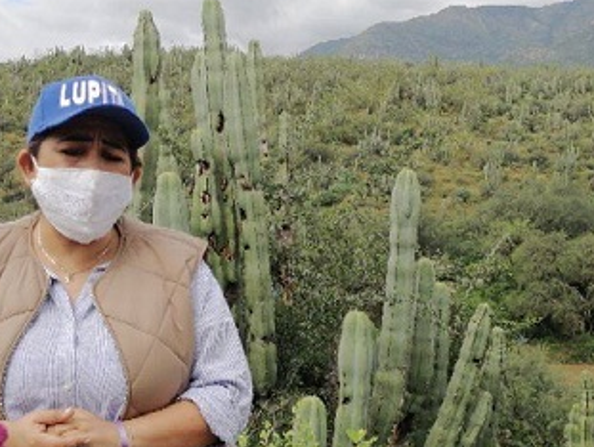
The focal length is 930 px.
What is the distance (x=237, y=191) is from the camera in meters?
8.17

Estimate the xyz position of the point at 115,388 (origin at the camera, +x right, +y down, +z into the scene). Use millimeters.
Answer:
(-386, 352, 1950)

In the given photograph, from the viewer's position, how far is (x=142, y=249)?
211 cm

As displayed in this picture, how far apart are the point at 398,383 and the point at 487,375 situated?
98 centimetres

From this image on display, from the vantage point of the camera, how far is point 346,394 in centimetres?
717

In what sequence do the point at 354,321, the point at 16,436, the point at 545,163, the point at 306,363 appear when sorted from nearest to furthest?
the point at 16,436
the point at 354,321
the point at 306,363
the point at 545,163

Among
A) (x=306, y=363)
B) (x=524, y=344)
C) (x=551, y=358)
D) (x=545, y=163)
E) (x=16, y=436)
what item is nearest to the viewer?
(x=16, y=436)

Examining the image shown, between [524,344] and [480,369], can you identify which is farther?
[524,344]

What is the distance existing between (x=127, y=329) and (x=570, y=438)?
702 cm

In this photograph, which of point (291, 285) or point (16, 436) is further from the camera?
point (291, 285)

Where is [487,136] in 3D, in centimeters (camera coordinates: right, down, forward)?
(728, -331, 3732)

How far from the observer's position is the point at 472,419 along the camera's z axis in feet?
27.2

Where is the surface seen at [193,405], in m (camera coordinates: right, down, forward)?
(-0.22, 0.39, 1.99)

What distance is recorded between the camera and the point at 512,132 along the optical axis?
37.3 metres

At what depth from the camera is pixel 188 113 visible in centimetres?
2897

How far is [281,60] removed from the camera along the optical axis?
153 feet

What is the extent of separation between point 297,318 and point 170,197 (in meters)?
5.16

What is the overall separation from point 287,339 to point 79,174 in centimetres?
889

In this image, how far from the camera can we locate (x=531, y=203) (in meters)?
28.5

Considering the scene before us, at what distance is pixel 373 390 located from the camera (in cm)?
789

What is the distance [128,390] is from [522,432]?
542 inches

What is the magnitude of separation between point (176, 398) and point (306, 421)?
4.18 meters

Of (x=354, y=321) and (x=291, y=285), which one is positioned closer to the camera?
(x=354, y=321)
